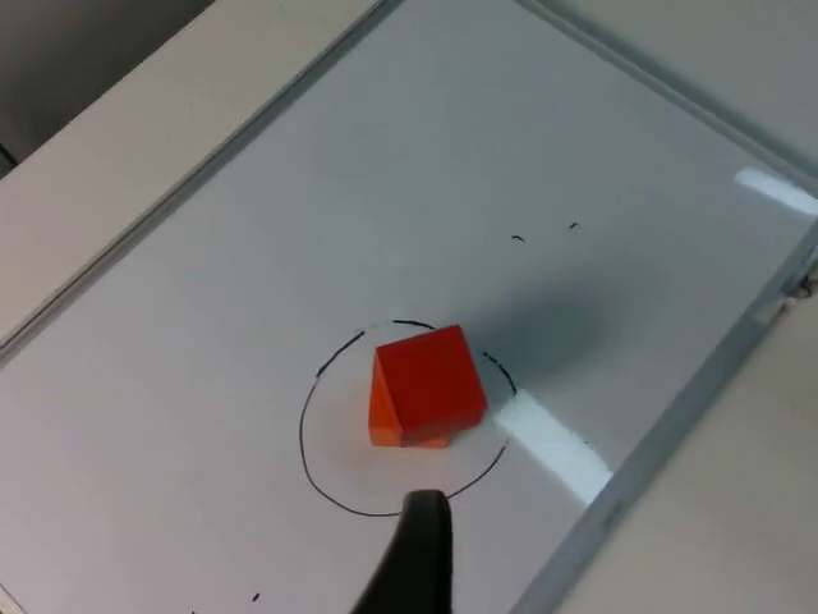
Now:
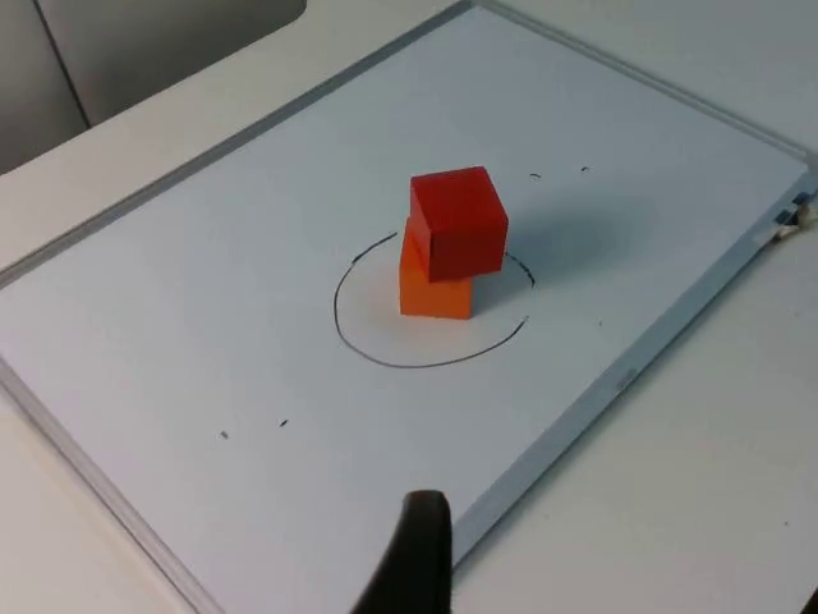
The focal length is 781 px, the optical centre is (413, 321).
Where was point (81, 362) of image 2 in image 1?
[35, 523]
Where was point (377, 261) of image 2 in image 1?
[344, 373]
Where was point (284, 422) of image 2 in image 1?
[257, 596]
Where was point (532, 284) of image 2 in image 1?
[513, 394]
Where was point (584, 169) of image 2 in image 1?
[573, 226]
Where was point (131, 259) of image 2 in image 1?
[71, 380]
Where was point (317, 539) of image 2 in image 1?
out of view
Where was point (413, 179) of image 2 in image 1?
[375, 349]
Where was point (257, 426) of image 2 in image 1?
[229, 598]
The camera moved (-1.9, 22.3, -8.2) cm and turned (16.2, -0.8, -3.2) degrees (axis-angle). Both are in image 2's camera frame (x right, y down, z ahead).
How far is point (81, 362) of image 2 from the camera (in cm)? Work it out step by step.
Same point in image 1: (35, 523)
Lens distortion: small
Corrected for the turn = (35, 523) rotated by (-16.2, 0.8, 3.2) degrees = (-15, 757)
Shift in y = 757 − 362 = 395 px
Pixels from centre = 757 − 321 = 436 px
Depth = (focal length × move down − pixels from centre × move ahead) ÷ shift = (781 × 22.3 − 436 × (-8.2)) ÷ 395 = (17416.3 − (-3575.2)) ÷ 395 = 20991.5 ÷ 395 = 53.1 cm
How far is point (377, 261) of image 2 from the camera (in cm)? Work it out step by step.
Same point in image 1: (344, 373)
Lens distortion: small
Corrected for the turn = (344, 373) rotated by (-16.2, 0.8, 3.2) degrees = (342, 601)
Shift in y = 601 − 261 = 340 px
Pixels from centre = 601 − 321 = 280 px
Depth = (focal length × move down − pixels from centre × move ahead) ÷ shift = (781 × 22.3 − 280 × (-8.2)) ÷ 340 = (17416.3 − (-2296)) ÷ 340 = 19712.3 ÷ 340 = 58.0 cm
